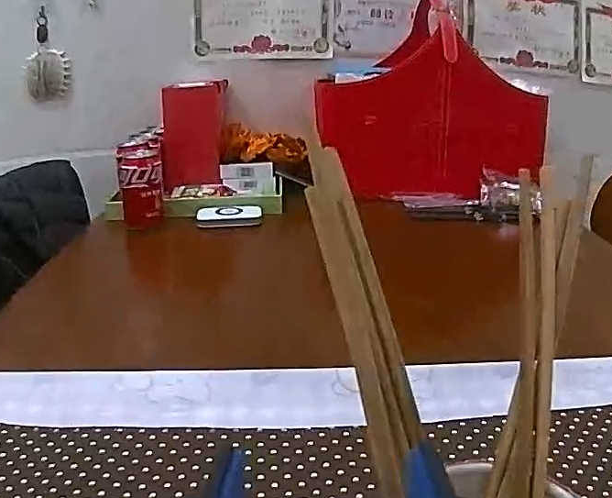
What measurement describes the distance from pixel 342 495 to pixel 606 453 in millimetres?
193

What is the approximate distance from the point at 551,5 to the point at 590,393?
0.950 m

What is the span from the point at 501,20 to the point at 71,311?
97.9 cm

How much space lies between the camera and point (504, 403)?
40.3 cm

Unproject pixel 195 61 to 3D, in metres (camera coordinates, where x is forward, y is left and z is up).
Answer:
(1.069, 0.218, 0.375)

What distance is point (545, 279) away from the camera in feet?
0.635

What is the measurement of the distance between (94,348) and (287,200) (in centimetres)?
52.7

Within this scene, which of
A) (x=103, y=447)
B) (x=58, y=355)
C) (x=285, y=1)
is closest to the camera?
(x=103, y=447)

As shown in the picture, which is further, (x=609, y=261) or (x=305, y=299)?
(x=609, y=261)

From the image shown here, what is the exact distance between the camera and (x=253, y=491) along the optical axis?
321 millimetres

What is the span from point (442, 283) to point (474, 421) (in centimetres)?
26.1

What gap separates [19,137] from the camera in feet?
3.597

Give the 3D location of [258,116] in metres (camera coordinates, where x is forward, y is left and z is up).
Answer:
(1.111, 0.094, 0.268)

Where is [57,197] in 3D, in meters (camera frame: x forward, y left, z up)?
(0.858, 0.404, 0.092)

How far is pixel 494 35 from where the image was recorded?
3.499ft

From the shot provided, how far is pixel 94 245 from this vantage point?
761mm

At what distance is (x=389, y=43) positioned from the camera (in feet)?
3.514

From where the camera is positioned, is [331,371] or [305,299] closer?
[331,371]

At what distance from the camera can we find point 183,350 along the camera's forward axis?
48.5cm

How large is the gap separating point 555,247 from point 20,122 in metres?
1.169

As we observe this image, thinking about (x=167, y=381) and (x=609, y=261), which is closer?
(x=167, y=381)

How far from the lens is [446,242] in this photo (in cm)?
76.6

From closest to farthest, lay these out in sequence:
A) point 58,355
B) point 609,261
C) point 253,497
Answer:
1. point 253,497
2. point 58,355
3. point 609,261
